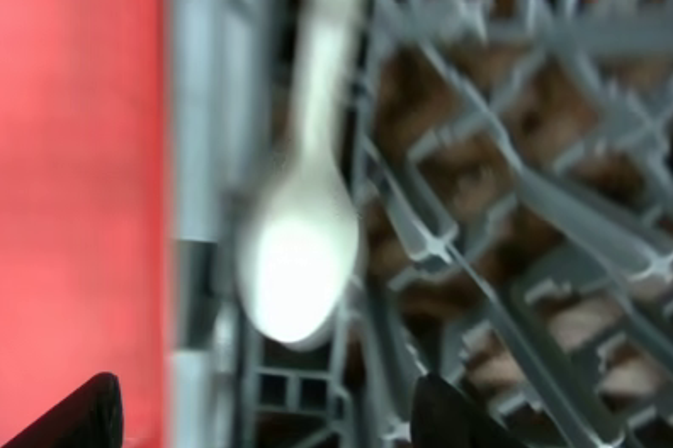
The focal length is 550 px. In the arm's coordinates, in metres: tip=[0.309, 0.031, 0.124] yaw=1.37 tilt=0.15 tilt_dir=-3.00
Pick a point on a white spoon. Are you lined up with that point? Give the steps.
White spoon: at (306, 218)
Where the gripper would land: (280, 248)
Gap right in the image ≈ 0.008 m
Gap up in the image ≈ 0.008 m
Image right, in the arm's axes = (cos(yaw), sin(yaw)) = (cos(1.37), sin(1.37)) = (0.199, 0.980)
Image up, in the arm's axes = (-sin(yaw), cos(yaw)) = (-0.980, 0.199)
Move = gap right × image right + gap up × image up = 0.008 × (0.199, 0.980) + 0.008 × (-0.980, 0.199) = (-0.006, 0.009) m
Goal = tip + move = (0.309, 0.031) + (-0.006, 0.009) = (0.303, 0.040) m
Distance to move = √((-0.006)² + 0.009²) = 0.011 m
Lined up (within 0.02 m)? 0.011 < 0.02, so yes
